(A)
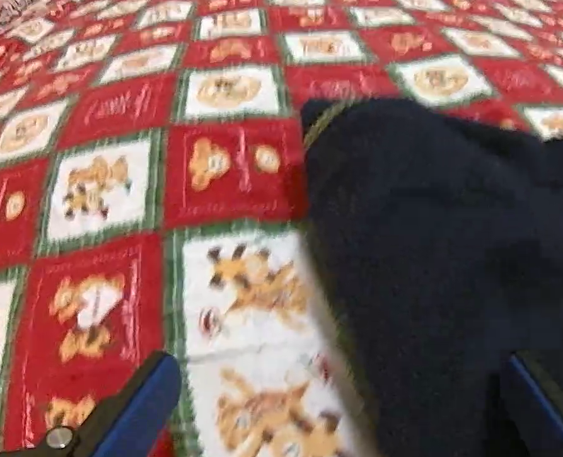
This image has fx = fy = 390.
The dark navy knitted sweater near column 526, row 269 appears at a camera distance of 12.5 cm.
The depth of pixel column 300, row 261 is 20.6 cm.
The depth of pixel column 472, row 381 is 10.8 cm.
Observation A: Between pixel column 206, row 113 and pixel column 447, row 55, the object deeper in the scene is pixel column 447, row 55.
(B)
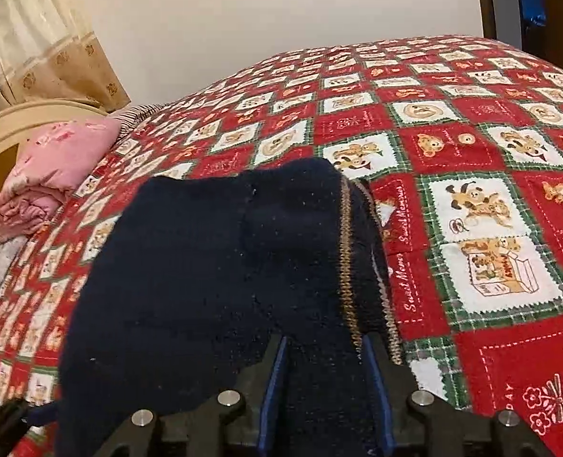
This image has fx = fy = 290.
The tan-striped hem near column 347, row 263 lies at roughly 14.2 cm from the camera.
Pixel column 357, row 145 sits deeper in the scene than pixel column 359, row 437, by 21.7 cm.
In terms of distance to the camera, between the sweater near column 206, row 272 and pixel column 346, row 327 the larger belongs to the sweater near column 206, row 272.
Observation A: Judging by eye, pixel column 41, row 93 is 34.8 cm from the camera.
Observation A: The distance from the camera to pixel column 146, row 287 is 19.4 cm.
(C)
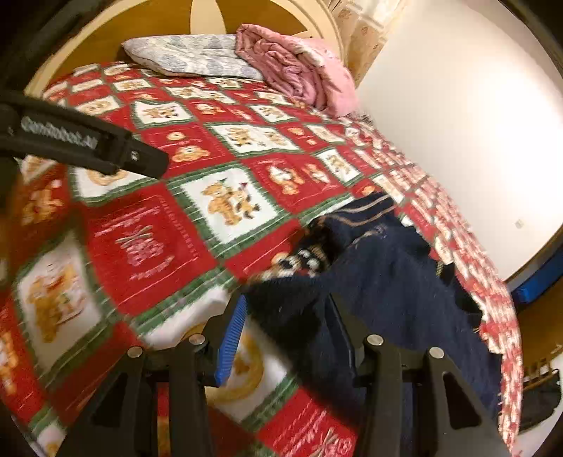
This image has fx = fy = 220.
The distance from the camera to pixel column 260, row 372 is 11.5 cm.
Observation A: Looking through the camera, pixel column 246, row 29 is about 42.0 cm away.
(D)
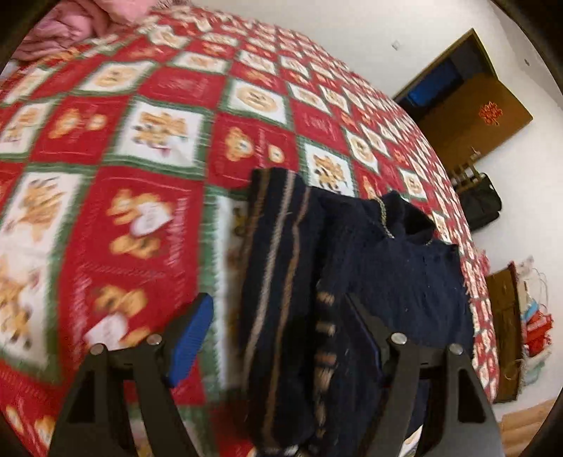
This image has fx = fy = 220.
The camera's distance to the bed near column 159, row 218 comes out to 13.6 cm.
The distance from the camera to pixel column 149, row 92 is 16.5 cm.
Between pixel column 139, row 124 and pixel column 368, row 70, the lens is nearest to pixel column 139, row 124.
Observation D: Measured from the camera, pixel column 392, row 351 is 6.6 cm away.
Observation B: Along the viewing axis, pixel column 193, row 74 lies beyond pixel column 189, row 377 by 151.7 cm.
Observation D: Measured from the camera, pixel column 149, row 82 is 16.9 cm away.
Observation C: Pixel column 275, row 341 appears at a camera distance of 13.2 cm.
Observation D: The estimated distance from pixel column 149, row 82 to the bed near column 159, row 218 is 18.5 cm.
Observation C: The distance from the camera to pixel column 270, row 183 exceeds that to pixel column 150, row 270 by 11.6 cm.
